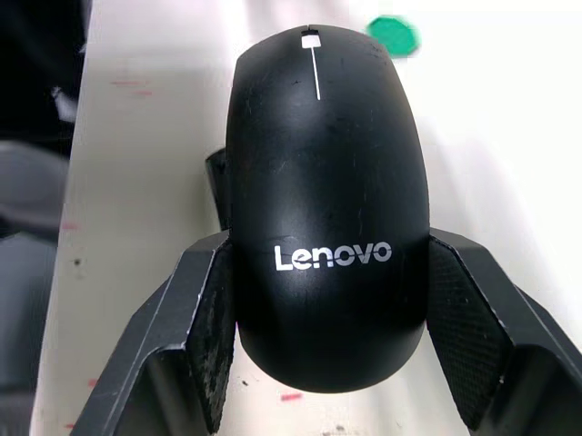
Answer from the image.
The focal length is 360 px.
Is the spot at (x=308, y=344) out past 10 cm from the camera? no
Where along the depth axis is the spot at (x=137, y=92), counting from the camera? About 25.8 cm from the camera.
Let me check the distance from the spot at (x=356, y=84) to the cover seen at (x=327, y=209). The distance is about 3.8 cm.
